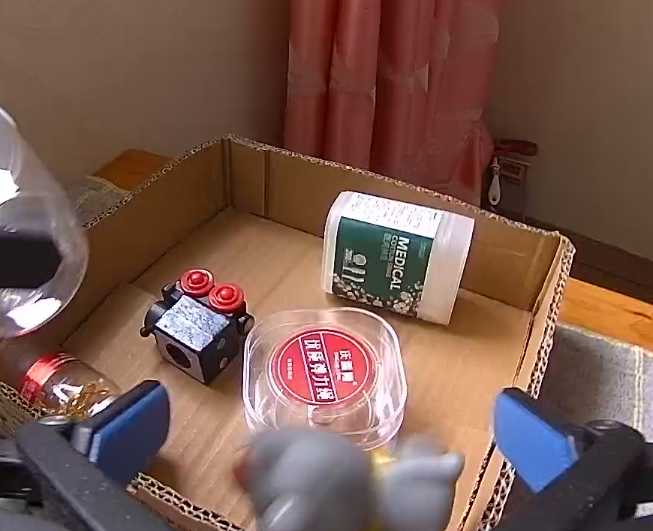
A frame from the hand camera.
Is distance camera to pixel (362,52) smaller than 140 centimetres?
yes
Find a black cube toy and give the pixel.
(197,329)
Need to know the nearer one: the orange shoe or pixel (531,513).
not in frame
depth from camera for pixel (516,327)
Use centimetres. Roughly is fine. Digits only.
35
